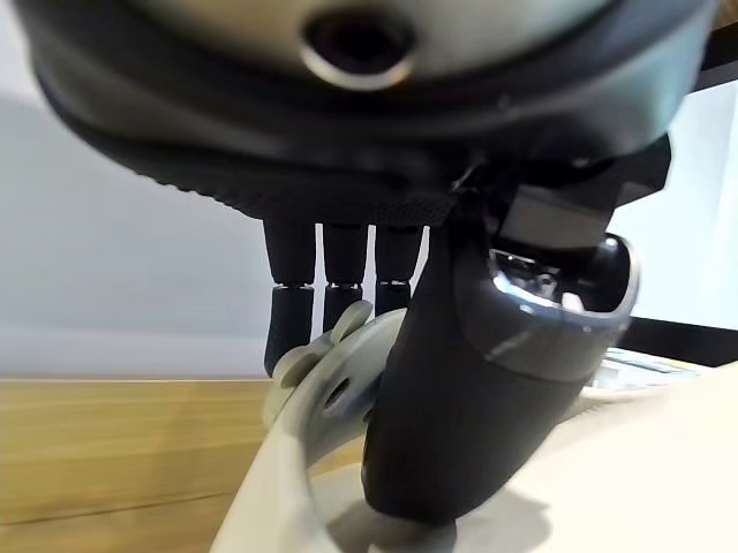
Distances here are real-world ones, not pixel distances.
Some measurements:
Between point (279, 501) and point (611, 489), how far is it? 111 mm
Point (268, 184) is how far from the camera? 64 mm
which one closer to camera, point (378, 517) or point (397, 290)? Point (378, 517)
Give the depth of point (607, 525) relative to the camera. 112 mm
